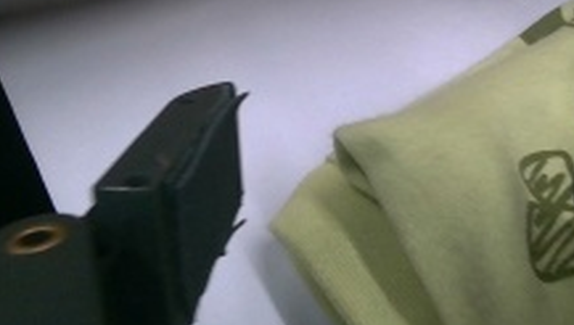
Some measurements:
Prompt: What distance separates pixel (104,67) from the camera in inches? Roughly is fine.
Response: 7

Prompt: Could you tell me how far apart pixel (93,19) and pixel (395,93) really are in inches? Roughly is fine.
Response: 4

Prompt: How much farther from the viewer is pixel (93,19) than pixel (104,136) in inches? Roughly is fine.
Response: 1

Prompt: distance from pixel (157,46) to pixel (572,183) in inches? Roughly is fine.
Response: 5

